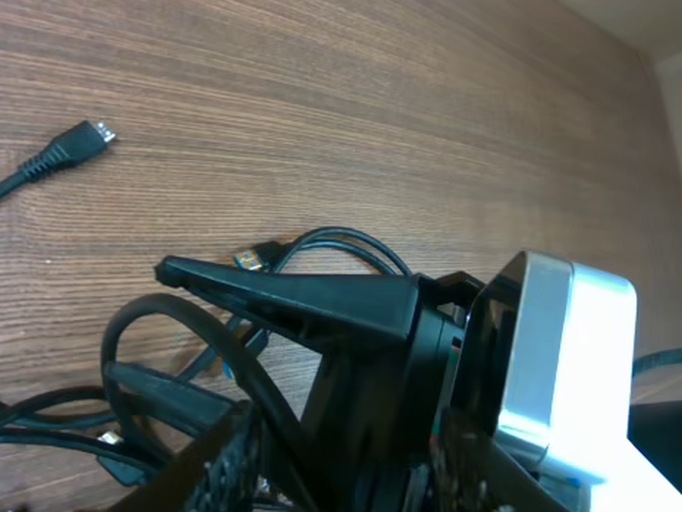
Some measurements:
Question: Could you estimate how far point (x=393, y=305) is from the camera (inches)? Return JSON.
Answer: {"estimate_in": 5.4}

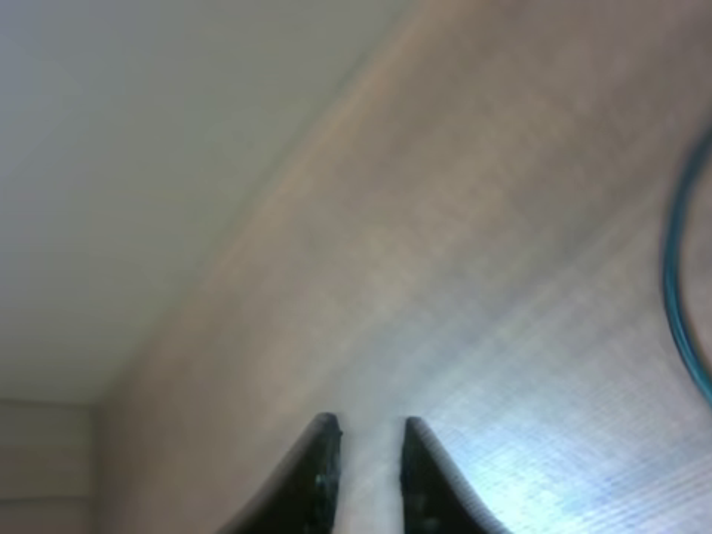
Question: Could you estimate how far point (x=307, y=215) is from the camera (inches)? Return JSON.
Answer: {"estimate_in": 16.6}

